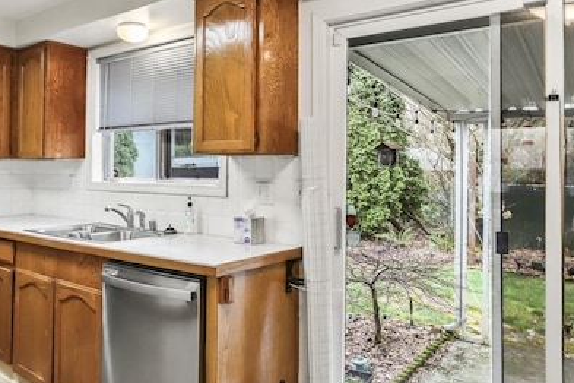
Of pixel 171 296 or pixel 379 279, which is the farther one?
pixel 379 279

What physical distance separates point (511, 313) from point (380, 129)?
1.00m

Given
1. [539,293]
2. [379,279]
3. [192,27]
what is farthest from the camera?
[192,27]

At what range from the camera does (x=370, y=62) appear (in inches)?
98.7

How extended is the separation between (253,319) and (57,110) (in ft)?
7.51

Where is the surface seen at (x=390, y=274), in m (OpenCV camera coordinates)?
(0.51, 0.41, 2.50)

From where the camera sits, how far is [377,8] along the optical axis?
2.32m

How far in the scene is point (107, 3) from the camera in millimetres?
2843

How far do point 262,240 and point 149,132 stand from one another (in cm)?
133

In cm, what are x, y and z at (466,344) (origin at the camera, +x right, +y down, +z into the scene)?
(79, 67, 227)

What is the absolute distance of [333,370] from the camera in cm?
248

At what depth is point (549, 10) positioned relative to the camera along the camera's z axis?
6.50 feet

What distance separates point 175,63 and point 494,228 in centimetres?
214

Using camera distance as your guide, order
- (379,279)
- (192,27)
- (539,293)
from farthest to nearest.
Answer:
(192,27) → (379,279) → (539,293)

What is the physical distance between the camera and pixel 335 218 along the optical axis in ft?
8.29

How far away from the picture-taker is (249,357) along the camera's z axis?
2.22 meters

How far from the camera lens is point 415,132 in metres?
2.36

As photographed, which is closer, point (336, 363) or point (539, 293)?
point (539, 293)

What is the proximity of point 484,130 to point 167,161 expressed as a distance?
201 cm

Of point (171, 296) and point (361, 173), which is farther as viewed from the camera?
point (361, 173)

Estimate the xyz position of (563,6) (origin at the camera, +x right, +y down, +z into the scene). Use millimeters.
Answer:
(1068, -723, 1969)

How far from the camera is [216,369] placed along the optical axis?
2.03 meters

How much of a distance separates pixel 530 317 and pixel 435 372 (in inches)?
21.2
